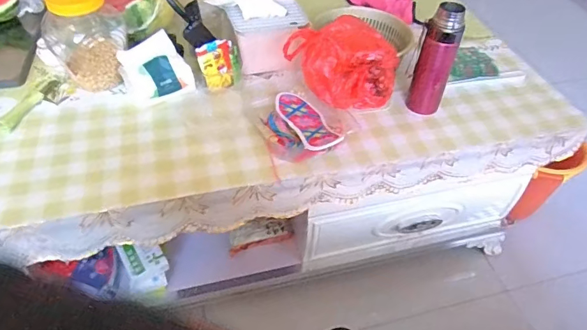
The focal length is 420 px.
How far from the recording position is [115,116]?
83.2 centimetres

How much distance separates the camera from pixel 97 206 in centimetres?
68.5

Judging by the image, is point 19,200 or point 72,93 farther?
point 72,93

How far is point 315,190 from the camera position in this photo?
77.9 centimetres

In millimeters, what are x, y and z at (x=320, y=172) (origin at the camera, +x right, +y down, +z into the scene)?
(48, 13, 755)

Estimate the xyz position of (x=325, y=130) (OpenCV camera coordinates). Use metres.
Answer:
(0.056, -0.061, 0.756)

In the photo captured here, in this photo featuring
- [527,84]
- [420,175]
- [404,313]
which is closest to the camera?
[420,175]

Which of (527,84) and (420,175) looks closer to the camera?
(420,175)

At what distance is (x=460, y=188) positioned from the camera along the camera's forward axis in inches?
36.92

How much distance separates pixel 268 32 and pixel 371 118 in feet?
0.946

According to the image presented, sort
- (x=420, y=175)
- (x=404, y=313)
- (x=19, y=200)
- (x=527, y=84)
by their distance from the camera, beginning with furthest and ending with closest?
(x=404, y=313), (x=527, y=84), (x=420, y=175), (x=19, y=200)

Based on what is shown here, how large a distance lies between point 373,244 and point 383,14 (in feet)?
1.802

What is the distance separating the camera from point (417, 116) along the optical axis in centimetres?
86.9

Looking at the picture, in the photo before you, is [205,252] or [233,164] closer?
[233,164]

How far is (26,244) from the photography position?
0.673 metres

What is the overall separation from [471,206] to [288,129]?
54.2 cm

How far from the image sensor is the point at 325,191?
795mm

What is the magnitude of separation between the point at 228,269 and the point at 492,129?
0.675 m

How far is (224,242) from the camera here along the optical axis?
40.98 inches

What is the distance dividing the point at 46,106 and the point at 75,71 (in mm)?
91

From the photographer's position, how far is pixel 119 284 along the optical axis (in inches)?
38.07

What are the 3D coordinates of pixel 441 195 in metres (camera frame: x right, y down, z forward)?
(0.327, 0.067, 0.936)

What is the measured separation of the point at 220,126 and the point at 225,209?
0.167 meters
